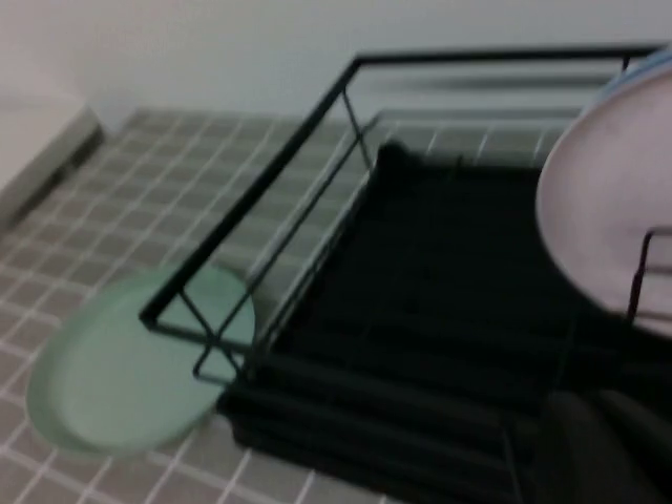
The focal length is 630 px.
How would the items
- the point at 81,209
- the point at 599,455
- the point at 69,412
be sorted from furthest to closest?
the point at 81,209, the point at 69,412, the point at 599,455

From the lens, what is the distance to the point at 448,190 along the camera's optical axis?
52.3 centimetres

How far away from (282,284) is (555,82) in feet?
0.883

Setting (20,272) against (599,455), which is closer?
(599,455)

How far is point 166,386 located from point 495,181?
0.301 meters

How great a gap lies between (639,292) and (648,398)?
58mm

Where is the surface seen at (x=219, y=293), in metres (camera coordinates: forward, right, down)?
(0.520, -0.093, 0.023)

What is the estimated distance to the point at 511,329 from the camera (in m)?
0.409

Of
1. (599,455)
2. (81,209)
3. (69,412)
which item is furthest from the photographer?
(81,209)

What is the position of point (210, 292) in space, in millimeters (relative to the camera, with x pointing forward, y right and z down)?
(524, -102, 22)

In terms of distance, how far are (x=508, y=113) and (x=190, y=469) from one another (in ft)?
1.254

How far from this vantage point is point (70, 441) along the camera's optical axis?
45.7cm

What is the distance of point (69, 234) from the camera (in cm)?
64.0

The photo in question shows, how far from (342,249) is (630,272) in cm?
21.8

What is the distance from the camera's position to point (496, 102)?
545mm

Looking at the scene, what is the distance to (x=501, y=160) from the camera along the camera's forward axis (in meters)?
0.536

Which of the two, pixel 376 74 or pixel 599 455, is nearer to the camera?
pixel 599 455

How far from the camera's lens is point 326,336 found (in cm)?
45.1

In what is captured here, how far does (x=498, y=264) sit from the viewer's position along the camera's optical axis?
451mm

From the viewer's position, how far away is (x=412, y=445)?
14.12 inches

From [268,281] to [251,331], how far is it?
5.4 cm

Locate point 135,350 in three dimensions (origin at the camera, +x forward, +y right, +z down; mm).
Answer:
(502, -155, 66)

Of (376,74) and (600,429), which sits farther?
(376,74)
